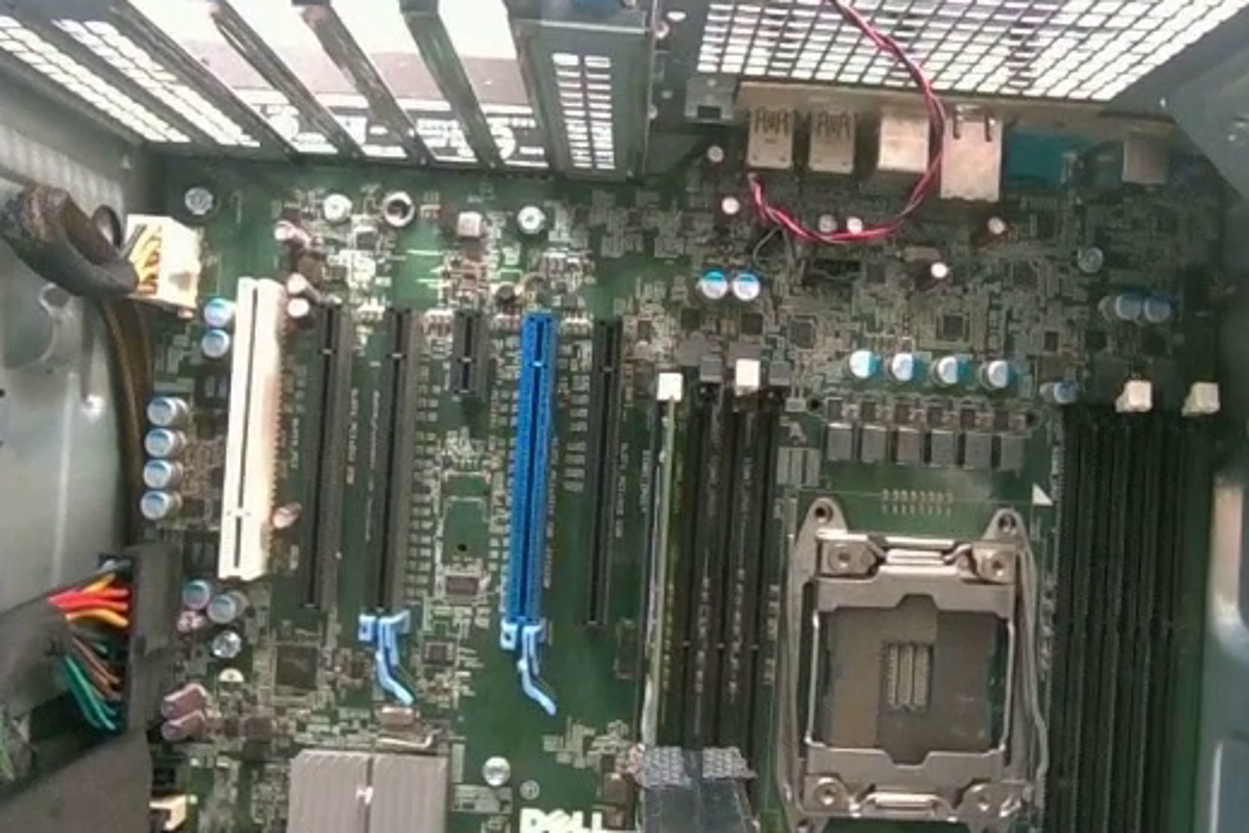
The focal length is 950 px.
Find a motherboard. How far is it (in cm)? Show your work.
Position in the image: (552, 485)
Endpoints: (187, 562), (1123, 532)
Size in the image = √((1123 − 187)² + (562 − 532)²) = 936 px
True size ≈ 27.9 cm
Depth = focal length × true size ÷ size in the image = 950 × 27.9 ÷ 936 = 28.3 cm
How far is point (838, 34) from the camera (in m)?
0.223
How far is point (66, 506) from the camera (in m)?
0.255
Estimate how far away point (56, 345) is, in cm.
23.7
